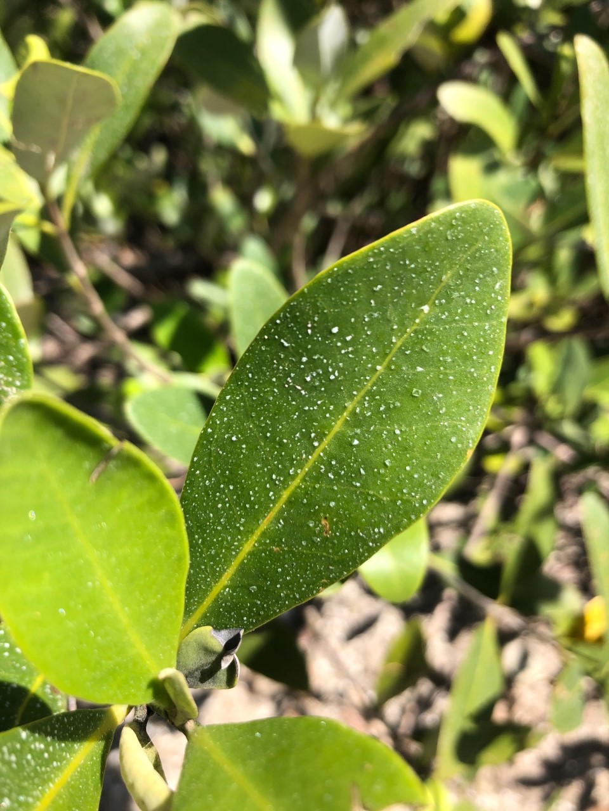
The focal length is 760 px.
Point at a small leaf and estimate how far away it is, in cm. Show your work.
Pixel: (347, 416)
Opposite edges: (185, 633), (497, 211)
Apparent size = sqrt((497 - 185)^2 + (633 - 211)^2) = 525 px
Real size: about 7.6 cm
Depth = focal length * real size / apparent size = 760 * 7.6 / 525 = 11.0 cm
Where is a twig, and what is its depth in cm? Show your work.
Pixel: (96, 299)
Opposite edges: (46, 200), (163, 382)
Apparent size = sqrt((163 - 46)^2 + (382 - 200)^2) = 216 px
Real size: about 5.8 cm
Depth = focal length * real size / apparent size = 760 * 5.8 / 216 = 20.4 cm
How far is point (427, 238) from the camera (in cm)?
10.5
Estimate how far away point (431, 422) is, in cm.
10.9
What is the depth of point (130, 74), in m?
0.17
